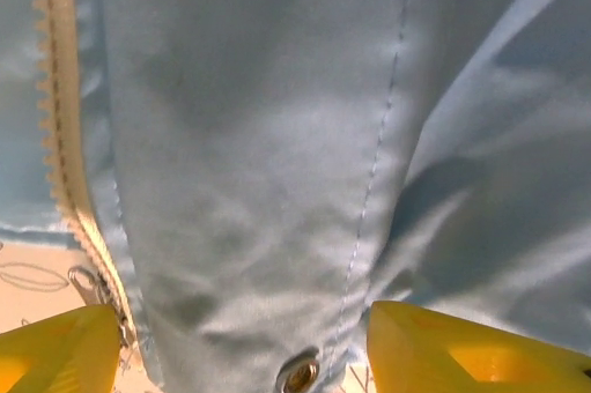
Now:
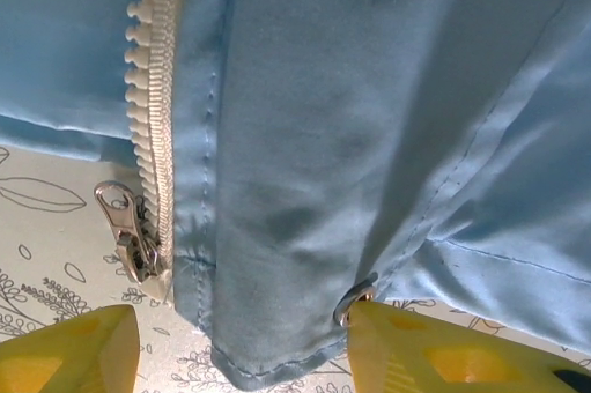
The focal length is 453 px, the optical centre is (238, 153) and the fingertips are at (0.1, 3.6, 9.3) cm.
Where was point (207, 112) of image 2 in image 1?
[119, 216]
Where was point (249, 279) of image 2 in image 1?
[175, 357]
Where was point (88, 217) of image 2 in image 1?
[70, 296]
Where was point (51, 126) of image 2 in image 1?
[13, 230]
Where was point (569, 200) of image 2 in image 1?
[496, 268]
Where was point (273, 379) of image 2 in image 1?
out of view
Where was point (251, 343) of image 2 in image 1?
out of view
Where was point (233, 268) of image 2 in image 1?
[163, 347]
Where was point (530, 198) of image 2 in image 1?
[458, 267]
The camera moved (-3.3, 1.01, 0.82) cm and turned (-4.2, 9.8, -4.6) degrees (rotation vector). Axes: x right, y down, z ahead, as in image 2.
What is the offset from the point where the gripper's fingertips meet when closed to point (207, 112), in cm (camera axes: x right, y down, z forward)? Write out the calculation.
Same point in image 1: (119, 216)
Lens distortion: small
Corrected for the turn = (119, 216) rotated by (4.2, -9.8, 4.6) degrees = (29, 172)
Shift in x = 29 - 207 = -178 px
Pixels from centre = 29 - 238 = -209 px
Depth = (focal length * move right - pixels from centre * move ahead) / shift = (453 * (-3.3) - (-209) * 0.82) / (-178) = (-1494.9 - (-171.38)) / (-178) = -1323.52 / (-178) = 7.4 cm
Right of the camera = (x - centre x) * depth / focal length = (207 - 238) * 7.4 / 453 = -0.5 cm
Down from the camera = (y - centre y) * depth / focal length = (112 - 153) * 7.4 / 453 = -0.7 cm
Offset = (right, down, depth) - fingertips = (-0.5, -0.7, 7.4) - (0.1, 3.6, 9.3) = (-0.6, -4.3, -1.9) cm
Between the fingers? no
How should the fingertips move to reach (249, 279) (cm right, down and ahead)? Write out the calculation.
Same point in image 1: (175, 357)
Lens distortion: small
Corrected for the turn = (175, 357) rotated by (4.2, -9.8, 4.6) degrees = (81, 317)
Shift in x = 81 - 249 = -168 px
Pixels from centre = 81 - 238 = -157 px
Depth = (focal length * move right - pixels from centre * move ahead) / shift = (453 * (-3.3) - (-157) * 0.82) / (-168) = (-1494.9 - (-128.74)) / (-168) = -1366.16 / (-168) = 8.1 cm
Right of the camera = (x - centre x) * depth / focal length = (249 - 238) * 8.1 / 453 = 0.2 cm
Down from the camera = (y - centre y) * depth / focal length = (279 - 153) * 8.1 / 453 = 2.3 cm
Offset = (right, down, depth) - fingertips = (0.2, 2.3, 8.1) - (0.1, 3.6, 9.3) = (0.1, -1.3, -1.2) cm
Between the fingers? maybe
